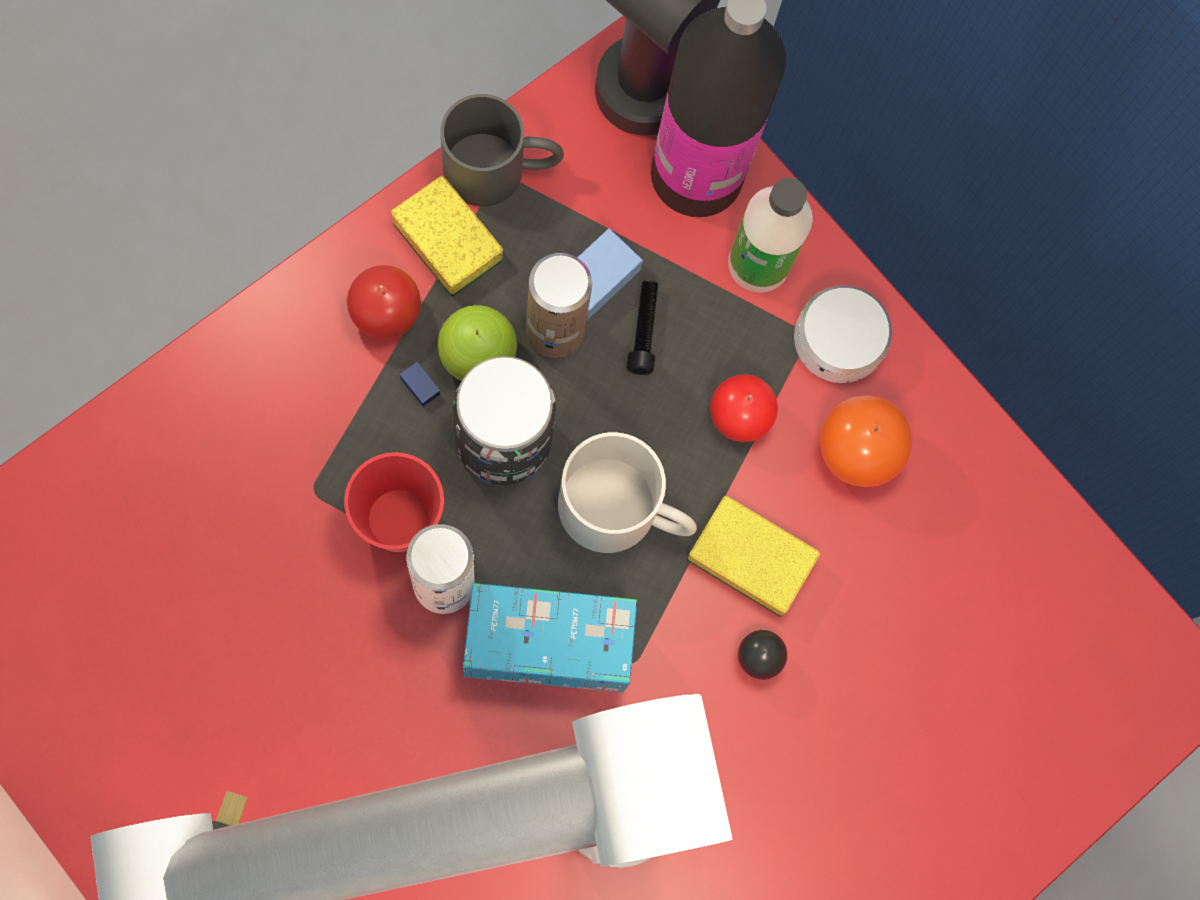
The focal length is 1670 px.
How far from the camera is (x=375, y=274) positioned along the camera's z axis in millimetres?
1465

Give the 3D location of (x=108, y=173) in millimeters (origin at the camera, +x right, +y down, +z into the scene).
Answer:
(-670, -377, 2279)

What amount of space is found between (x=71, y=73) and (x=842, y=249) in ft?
4.141

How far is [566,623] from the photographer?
1386 mm

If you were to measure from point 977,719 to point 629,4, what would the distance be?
0.682m

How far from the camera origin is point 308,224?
2.280 m

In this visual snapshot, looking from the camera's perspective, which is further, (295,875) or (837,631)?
(837,631)

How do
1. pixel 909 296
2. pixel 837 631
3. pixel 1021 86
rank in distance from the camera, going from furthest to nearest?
1. pixel 909 296
2. pixel 1021 86
3. pixel 837 631

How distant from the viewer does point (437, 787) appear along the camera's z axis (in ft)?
3.020

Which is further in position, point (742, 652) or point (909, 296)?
point (909, 296)

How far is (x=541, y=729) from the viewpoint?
143.3 centimetres

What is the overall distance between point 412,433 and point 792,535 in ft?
1.143

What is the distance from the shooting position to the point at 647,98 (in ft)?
5.052

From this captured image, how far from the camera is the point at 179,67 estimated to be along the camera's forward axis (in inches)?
91.51

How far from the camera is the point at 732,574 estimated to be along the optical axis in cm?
145.0

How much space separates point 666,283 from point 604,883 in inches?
21.20

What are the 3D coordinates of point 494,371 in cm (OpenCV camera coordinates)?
(-8.7, -6.5, 137.9)

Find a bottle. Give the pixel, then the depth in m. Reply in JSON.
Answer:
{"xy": [770, 236], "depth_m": 1.428}

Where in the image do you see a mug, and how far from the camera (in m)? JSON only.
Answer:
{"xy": [488, 144], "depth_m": 1.559}
